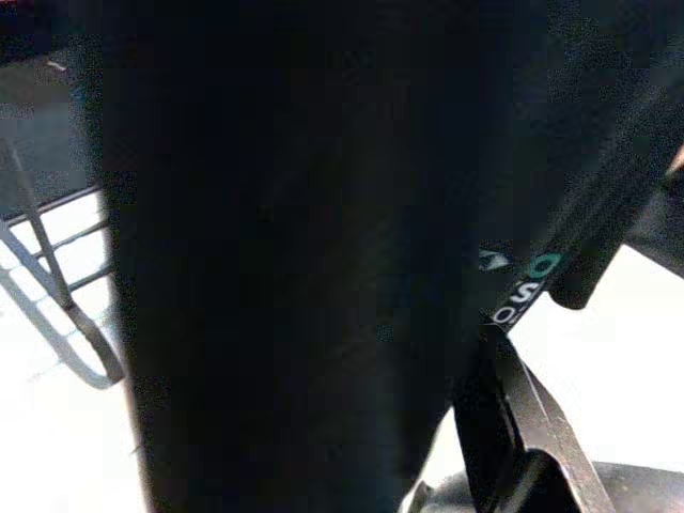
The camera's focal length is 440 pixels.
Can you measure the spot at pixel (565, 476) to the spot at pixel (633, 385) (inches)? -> Measured point to point, the spot at pixel (565, 476) and the spot at pixel (633, 385) are 41.5 inches apart.
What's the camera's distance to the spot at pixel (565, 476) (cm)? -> The estimated depth of the spot at pixel (565, 476) from the camera is 6.4 centimeters.
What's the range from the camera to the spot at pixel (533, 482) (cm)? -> Along the camera's viewing axis, the spot at pixel (533, 482) is 7.1 centimeters out.
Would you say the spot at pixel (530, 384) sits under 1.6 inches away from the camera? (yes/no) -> no
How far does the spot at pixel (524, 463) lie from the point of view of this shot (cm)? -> From the lens, the spot at pixel (524, 463) is about 7.1 centimeters away.
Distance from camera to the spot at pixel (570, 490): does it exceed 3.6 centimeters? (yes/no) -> yes
